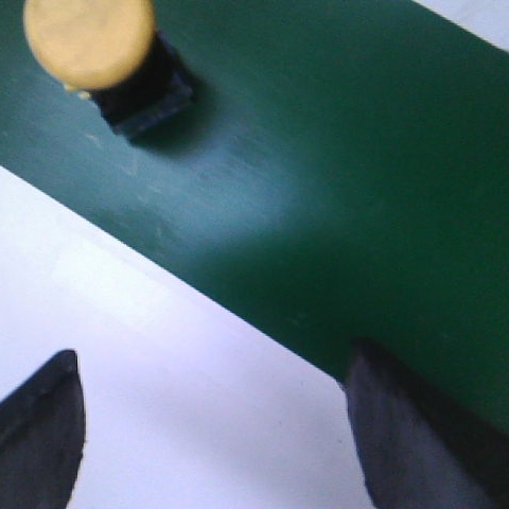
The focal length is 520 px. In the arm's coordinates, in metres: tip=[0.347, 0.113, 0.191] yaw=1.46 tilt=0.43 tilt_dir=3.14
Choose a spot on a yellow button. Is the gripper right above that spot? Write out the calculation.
Yellow button: at (91, 42)
Spot straight below the gripper: (236, 321)
Gap right in the image: about -0.035 m
Gap up in the image: about 0.090 m
Image right, in the arm's axes = (cos(yaw), sin(yaw)) = (cos(1.46), sin(1.46)) = (0.111, 0.994)
Image up, in the arm's axes = (-sin(yaw), cos(yaw)) = (-0.994, 0.111)
Move = gap right * image right + gap up * image up = -0.035 * (0.111, 0.994) + 0.090 * (-0.994, 0.111) = (-0.093, -0.025) m
New position = tip + move = (0.347, 0.113) + (-0.093, -0.025) = (0.254, 0.088) m
Distance to move = sqrt((-0.093)^2 + (-0.025)^2) = 0.096 m
Lined up (within 0.02 m)? 0.096 >= 0.02, so no
